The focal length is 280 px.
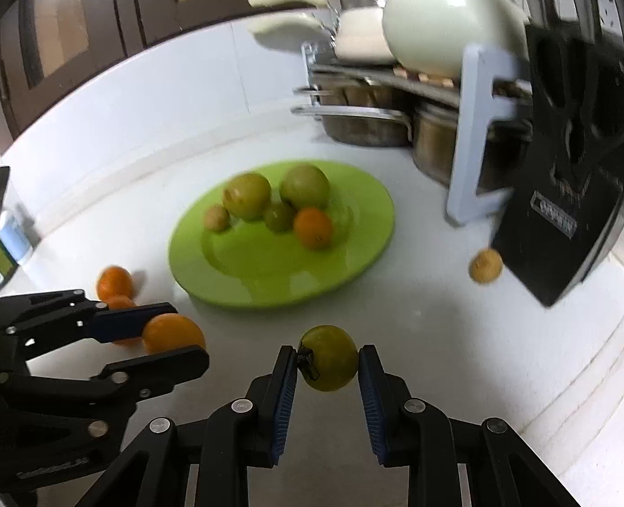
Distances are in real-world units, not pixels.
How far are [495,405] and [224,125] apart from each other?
569 millimetres

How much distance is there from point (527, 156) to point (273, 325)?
23.1 centimetres

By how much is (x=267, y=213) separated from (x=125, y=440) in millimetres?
228

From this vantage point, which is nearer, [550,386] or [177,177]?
[550,386]

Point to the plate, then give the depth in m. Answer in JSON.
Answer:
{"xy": [278, 275], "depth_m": 0.218}

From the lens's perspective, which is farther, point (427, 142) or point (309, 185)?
point (427, 142)

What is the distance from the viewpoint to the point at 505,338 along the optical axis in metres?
0.155

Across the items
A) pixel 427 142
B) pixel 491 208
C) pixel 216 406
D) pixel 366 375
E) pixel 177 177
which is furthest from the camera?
pixel 177 177

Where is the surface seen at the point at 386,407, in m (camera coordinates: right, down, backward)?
(0.022, 0.046, -0.072)

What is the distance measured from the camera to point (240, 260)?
243 millimetres

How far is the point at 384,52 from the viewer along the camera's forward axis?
0.943 feet

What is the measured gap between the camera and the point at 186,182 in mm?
407

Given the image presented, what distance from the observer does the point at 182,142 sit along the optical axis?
47.2 cm

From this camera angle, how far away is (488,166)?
0.811 ft

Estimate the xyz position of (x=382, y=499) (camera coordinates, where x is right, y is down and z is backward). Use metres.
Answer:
(0.035, 0.129, -0.101)

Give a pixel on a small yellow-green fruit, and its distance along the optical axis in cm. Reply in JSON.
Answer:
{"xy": [328, 357], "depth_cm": 10.6}

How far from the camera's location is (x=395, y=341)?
172 millimetres

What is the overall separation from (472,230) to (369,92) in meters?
0.232

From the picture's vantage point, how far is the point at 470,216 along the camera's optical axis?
0.751 ft
